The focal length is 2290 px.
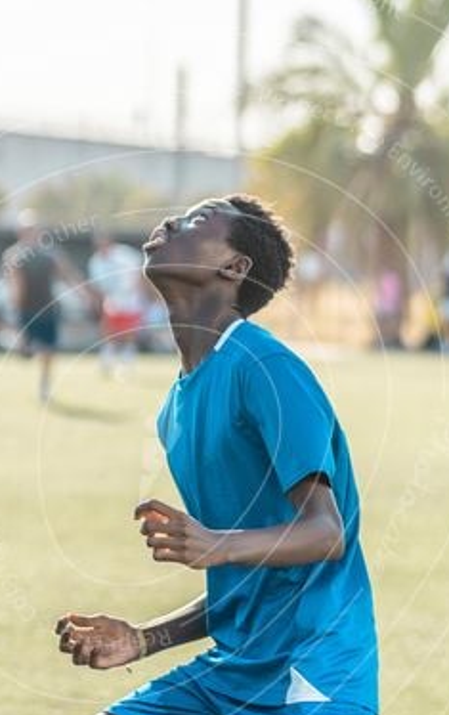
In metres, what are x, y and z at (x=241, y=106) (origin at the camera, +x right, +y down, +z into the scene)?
(0.23, -3.34, 30.79)

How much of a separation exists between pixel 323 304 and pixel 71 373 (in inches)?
723

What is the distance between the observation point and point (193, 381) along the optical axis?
4909 millimetres

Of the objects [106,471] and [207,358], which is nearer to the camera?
[207,358]

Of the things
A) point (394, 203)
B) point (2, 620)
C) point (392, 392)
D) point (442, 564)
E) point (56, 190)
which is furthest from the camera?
point (56, 190)

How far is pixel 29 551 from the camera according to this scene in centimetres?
1409

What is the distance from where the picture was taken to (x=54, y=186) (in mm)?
55237

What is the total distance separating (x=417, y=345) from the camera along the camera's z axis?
41.5m

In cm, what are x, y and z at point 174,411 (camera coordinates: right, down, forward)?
(-11, 12, 501)

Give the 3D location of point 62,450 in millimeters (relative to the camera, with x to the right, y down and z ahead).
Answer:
(-1451, 826, 20393)

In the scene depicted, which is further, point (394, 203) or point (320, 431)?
point (394, 203)

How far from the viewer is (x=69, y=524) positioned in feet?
49.9

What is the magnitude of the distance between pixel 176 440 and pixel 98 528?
1008cm

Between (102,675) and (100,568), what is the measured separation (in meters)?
2.87

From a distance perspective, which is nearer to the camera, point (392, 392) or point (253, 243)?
point (253, 243)

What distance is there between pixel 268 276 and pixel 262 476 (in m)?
0.48

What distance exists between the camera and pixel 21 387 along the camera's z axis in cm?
2996

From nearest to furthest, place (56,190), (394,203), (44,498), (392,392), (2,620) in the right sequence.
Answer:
(2,620)
(44,498)
(392,392)
(394,203)
(56,190)

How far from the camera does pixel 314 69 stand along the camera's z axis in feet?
146

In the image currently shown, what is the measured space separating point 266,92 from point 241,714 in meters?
37.6

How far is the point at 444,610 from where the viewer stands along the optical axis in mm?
11978

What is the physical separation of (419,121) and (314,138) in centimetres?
276

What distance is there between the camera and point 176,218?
16.2 ft
